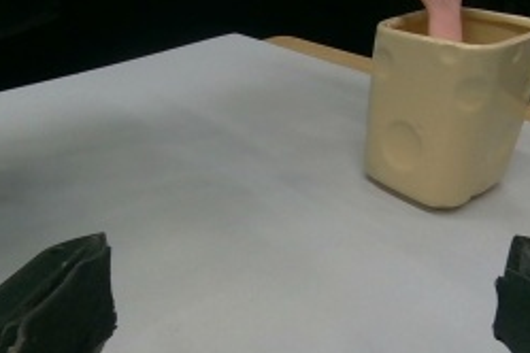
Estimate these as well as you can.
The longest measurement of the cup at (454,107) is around 137 mm.
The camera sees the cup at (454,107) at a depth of 261 mm.
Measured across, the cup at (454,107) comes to 96 mm.
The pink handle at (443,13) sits 291 mm from the camera.
